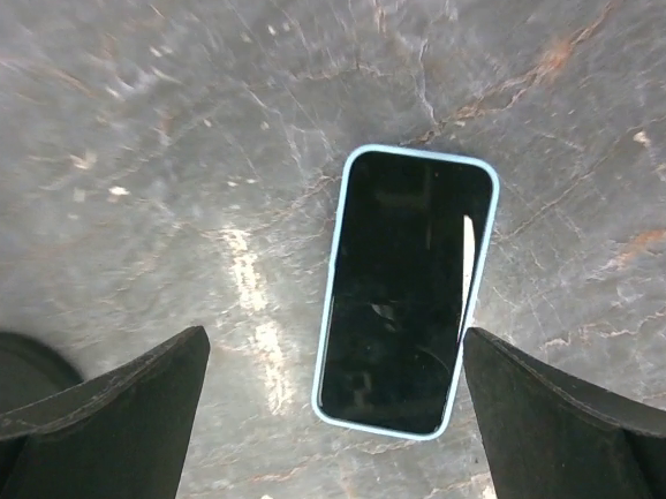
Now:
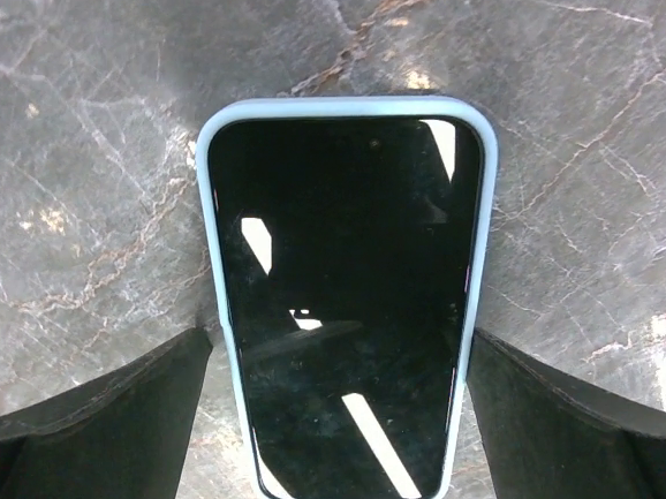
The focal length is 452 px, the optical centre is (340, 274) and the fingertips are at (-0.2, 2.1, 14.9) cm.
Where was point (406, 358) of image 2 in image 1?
[433, 311]
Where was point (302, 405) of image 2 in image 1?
[362, 333]
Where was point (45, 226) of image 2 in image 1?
[243, 187]
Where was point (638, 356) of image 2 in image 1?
[575, 352]
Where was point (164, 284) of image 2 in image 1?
[295, 236]
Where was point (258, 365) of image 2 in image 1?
[342, 300]
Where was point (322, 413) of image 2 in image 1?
[374, 342]
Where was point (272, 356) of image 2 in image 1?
[352, 296]
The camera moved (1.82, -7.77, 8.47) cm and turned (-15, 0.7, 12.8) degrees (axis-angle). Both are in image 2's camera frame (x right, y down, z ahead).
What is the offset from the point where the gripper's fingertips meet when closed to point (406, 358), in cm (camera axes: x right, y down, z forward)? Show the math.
Same point in image 1: (433, 311)
Lens distortion: small
With the camera's turn undone = (433, 311) rotated by (15, -0.7, -12.8) degrees = (422, 171)
Disparity in y = 171 - 358 = -187 px
Pixels from centre = 171 - 274 = -103 px
Depth = (focal length * move down - pixels from centre * move ahead) / disparity = (452 * (-7.77) - (-103) * 8.47) / (-187) = (-3512.04 - (-872.41)) / (-187) = -2639.63 / (-187) = 14.1 cm
Right of the camera = (x - centre x) * depth / focal length = (406 - 340) * 14.1 / 452 = 2.1 cm
Down from the camera = (y - centre y) * depth / focal length = (358 - 274) * 14.1 / 452 = 2.6 cm
Offset = (right, down, depth) - fingertips = (2.1, 2.6, 14.1) - (-0.2, 2.1, 14.9) = (2.3, 0.5, -0.8) cm
Would closing now pinch that exact spot? maybe
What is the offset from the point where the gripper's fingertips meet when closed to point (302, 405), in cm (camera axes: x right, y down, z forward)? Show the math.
Same point in image 1: (362, 333)
Lens distortion: small
With the camera's turn undone = (362, 333) rotated by (15, -0.7, -12.8) degrees = (356, 209)
Disparity in y = 209 - 405 = -196 px
Pixels from centre = 209 - 274 = -65 px
Depth = (focal length * move down - pixels from centre * move ahead) / disparity = (452 * (-7.77) - (-65) * 8.47) / (-196) = (-3512.04 - (-550.55)) / (-196) = -2961.49 / (-196) = 15.1 cm
Right of the camera = (x - centre x) * depth / focal length = (302 - 340) * 15.1 / 452 = -1.3 cm
Down from the camera = (y - centre y) * depth / focal length = (405 - 274) * 15.1 / 452 = 4.4 cm
Offset = (right, down, depth) - fingertips = (-1.3, 4.4, 15.1) - (-0.2, 2.1, 14.9) = (-1.1, 2.3, 0.2) cm
Would closing now pinch that exact spot? maybe
